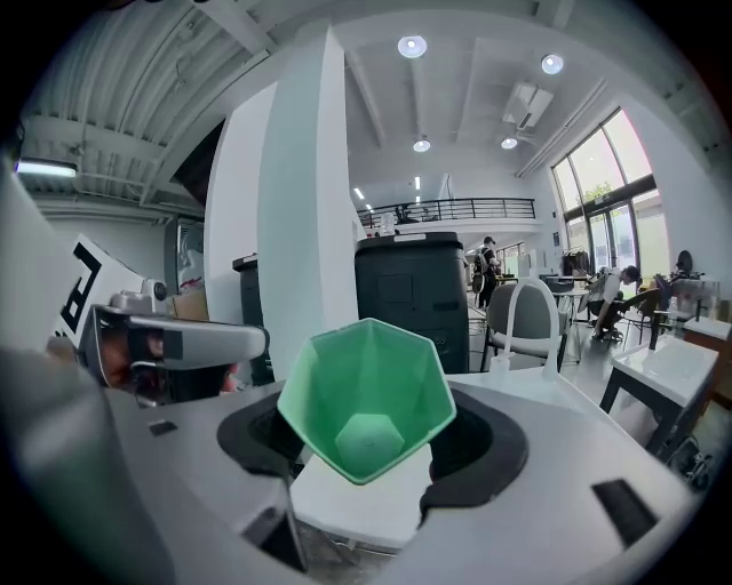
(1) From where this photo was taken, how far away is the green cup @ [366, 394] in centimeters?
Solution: approx. 11.7 centimetres
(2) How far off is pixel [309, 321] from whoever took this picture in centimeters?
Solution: approx. 40.5 centimetres
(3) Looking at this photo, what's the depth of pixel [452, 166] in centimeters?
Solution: approx. 466.2 centimetres
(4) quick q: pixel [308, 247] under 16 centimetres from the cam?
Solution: no
